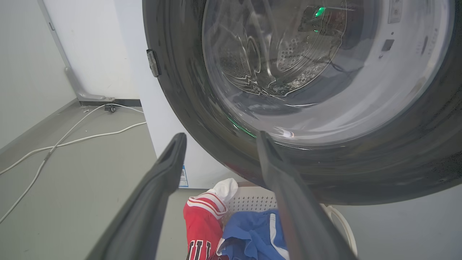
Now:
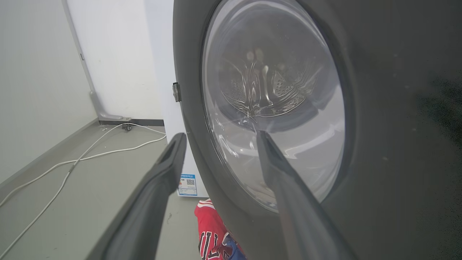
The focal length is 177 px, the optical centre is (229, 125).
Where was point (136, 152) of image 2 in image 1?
[120, 136]
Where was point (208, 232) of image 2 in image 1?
[199, 241]
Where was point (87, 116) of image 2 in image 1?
[64, 96]
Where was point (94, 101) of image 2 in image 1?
[70, 78]
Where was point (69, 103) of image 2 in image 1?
[40, 81]
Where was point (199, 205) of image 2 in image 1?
[189, 203]
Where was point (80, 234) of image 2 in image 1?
[55, 233]
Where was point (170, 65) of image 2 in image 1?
[141, 23]
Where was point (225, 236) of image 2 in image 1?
[220, 243]
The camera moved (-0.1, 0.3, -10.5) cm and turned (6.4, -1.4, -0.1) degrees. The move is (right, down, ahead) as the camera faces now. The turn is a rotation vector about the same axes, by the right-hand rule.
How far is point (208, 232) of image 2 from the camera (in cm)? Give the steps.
In image 1: (199, 241)
Lens distortion: small
Corrected for the turn = (199, 241) rotated by (-6.4, 1.4, 0.1) degrees = (201, 271)
Parallax in y = 271 − 232 = 39 px
Pixels from centre = 271 − 125 = 146 px
Depth = (focal length × move down − pixels from centre × move ahead) ÷ parallax = (177 × 0.3 − 146 × (-10.5)) ÷ 39 = (53.1 − (-1533)) ÷ 39 = 1586.1 ÷ 39 = 40.7 cm
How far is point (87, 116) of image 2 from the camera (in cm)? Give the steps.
In image 1: (64, 96)
Lens distortion: too large to triangulate
Estimated depth ≈ 106.2 cm
